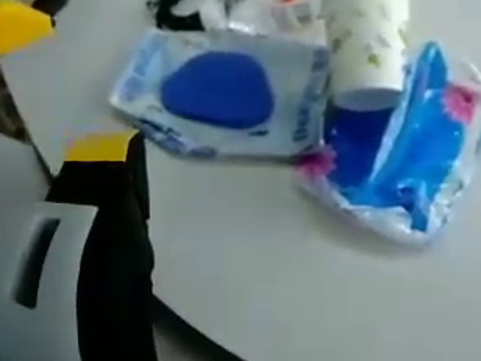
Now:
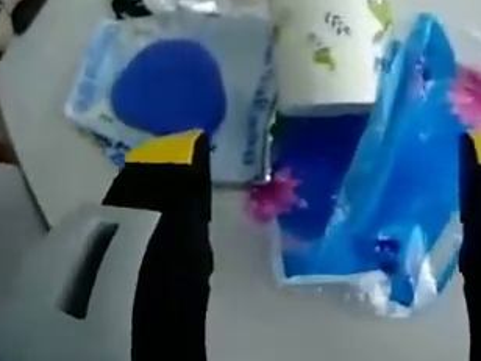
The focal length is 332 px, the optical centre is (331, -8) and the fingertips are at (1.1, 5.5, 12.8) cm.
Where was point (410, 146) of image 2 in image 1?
[418, 130]
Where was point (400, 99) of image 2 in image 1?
[414, 95]
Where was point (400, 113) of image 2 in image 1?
[413, 104]
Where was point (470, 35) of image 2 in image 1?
[461, 60]
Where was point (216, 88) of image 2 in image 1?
[264, 89]
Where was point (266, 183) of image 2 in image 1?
[315, 152]
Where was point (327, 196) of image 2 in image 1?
[359, 160]
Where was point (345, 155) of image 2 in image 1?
[374, 133]
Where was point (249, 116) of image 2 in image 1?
[299, 107]
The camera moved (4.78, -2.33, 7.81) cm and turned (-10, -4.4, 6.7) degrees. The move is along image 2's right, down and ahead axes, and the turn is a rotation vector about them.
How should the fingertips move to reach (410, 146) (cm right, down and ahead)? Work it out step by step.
In image 1: (418, 130)
Lens distortion: significant, but it mostly cancels in the depth
Corrected for the turn = (418, 130) rotated by (10, 4.4, -6.7) degrees = (452, 57)
Shift in y = 57 - 146 = -89 px
Pixels from centre = 57 - (-8) = 65 px
Depth = (focal length · move down - pixels from centre · move ahead) / shift = (332 · (-2.33) - 65 · 7.81) / (-89) = (-773.56 - 507.65) / (-89) = -1281.21 / (-89) = 14.4 cm
Right of the camera ≈ 3.8 cm
Down from the camera ≈ 7.4 cm
From the fingertips = (right, down, depth) - fingertips = (3.8, 7.4, 14.4) - (1.1, 5.5, 12.8) = (2.7, 1.9, 1.6) cm
Between the fingers? no
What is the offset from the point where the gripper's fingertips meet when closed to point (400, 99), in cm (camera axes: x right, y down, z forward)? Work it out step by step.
In image 1: (414, 95)
Lens distortion: small
Corrected for the turn = (414, 95) rotated by (10, 4.4, -6.7) degrees = (446, 24)
Shift in y = 24 - 99 = -75 px
Pixels from centre = 24 - (-8) = 32 px
Depth = (focal length · move down - pixels from centre · move ahead) / shift = (332 · (-2.33) - 32 · 7.81) / (-75) = (-773.56 - 249.92) / (-75) = -1023.48 / (-75) = 13.6 cm
Right of the camera ≈ 3.0 cm
Down from the camera ≈ 4.6 cm
From the fingertips = (right, down, depth) - fingertips = (3.0, 4.6, 13.6) - (1.1, 5.5, 12.8) = (1.9, -0.9, 0.8) cm
Between the fingers? maybe
